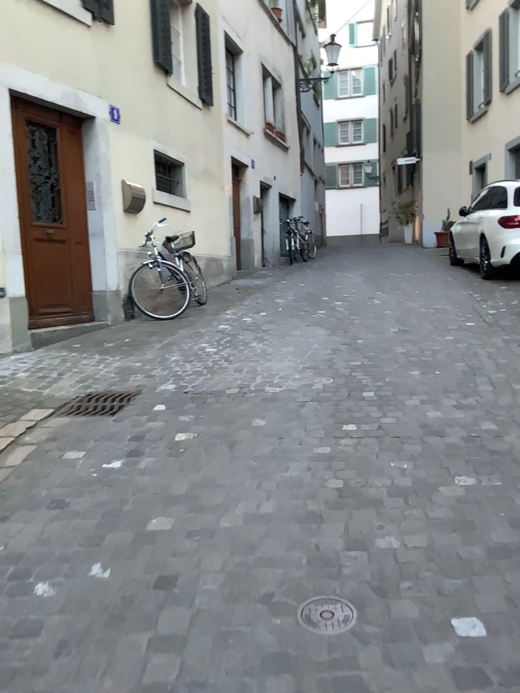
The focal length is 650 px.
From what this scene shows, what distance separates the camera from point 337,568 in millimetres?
2231

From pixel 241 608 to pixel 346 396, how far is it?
2.15m

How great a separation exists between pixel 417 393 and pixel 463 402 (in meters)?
0.32

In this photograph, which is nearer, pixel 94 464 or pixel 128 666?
pixel 128 666

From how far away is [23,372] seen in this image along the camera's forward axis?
4.92 m

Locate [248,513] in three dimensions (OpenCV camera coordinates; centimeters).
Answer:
(-5, 68, 266)

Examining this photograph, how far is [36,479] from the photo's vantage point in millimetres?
3106

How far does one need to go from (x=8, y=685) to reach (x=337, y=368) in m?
3.24

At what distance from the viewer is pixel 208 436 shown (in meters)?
3.52

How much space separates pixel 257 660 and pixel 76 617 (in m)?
0.63

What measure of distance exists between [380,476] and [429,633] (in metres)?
1.07

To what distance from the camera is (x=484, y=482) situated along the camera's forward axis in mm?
2762

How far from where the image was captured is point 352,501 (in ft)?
8.87

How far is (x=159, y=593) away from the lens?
2.17 metres

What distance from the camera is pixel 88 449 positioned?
135 inches

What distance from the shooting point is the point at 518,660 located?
68.3 inches

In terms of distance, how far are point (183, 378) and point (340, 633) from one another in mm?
2944

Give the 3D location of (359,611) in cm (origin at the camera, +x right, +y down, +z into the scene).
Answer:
(30, 81, 200)

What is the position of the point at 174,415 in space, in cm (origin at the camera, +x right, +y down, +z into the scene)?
(-51, 41, 390)
